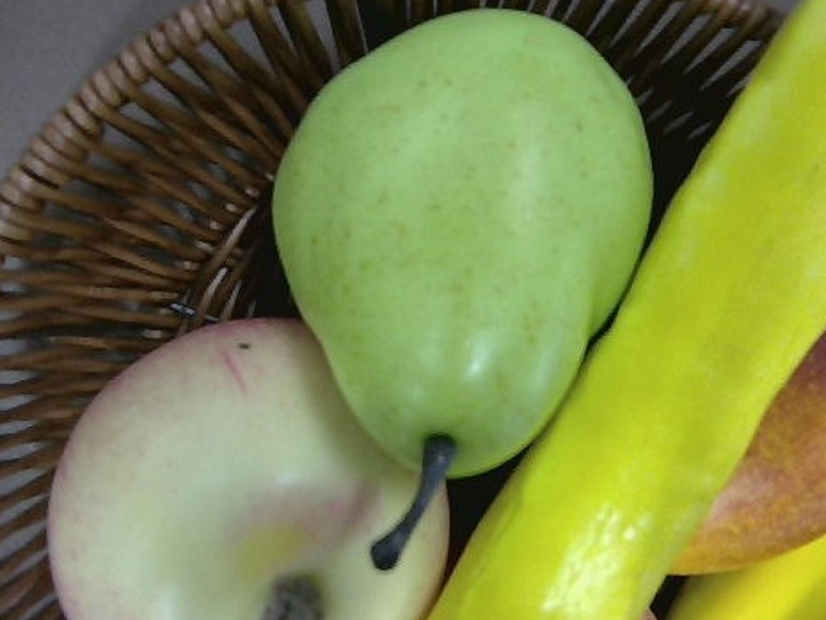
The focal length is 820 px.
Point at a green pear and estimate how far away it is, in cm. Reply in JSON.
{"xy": [460, 219], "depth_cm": 13.0}
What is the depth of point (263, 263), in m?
0.198
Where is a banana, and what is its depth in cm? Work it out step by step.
Position in the image: (690, 345)
Endpoints: (648, 252), (807, 350)
Span in the image = √((807 − 648)² + (350 − 252)²) = 187 px
True span ≈ 3.2 cm
Depth = focal length × true span / span in the image = 820 × 3.2 / 187 = 14.0 cm
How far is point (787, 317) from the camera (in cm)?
14.3
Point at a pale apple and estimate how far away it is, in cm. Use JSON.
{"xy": [226, 523], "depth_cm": 14.1}
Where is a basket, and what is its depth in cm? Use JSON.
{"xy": [48, 238], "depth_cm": 16.6}
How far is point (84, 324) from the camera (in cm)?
18.2
